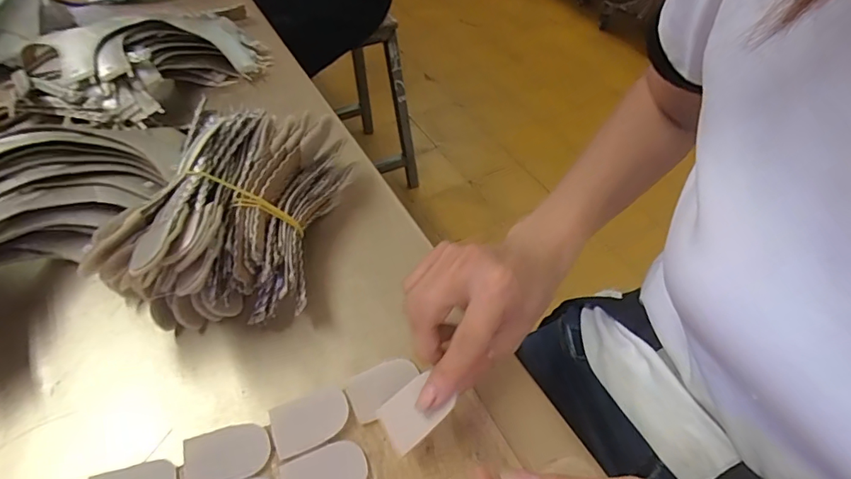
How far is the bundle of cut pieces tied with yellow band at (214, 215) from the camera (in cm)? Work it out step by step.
Edges: (304, 117), (161, 329)
Real span ~ 18.9 cm
Span in the image = sqrt((304 - 161)**2 + (329 - 117)**2) = 256 px
Focal length ~ 490 px
Depth = focal length * real span / span in the image = 490 * 18.9 / 256 = 36.2 cm
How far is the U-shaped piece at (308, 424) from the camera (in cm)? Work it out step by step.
Edges: (271, 436), (348, 405)
Real span ~ 5.1 cm
Span in the image = sqrt((348 - 271)**2 + (436 - 405)**2) = 83 px
Depth = focal length * real span / span in the image = 490 * 5.1 / 83 = 30.1 cm
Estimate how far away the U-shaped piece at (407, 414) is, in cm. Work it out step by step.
Edges: (394, 450), (457, 394)
Real span ~ 4.8 cm
Span in the image = sqrt((457 - 394)**2 + (450 - 394)**2) = 84 px
Depth = focal length * real span / span in the image = 490 * 4.8 / 84 = 28.0 cm
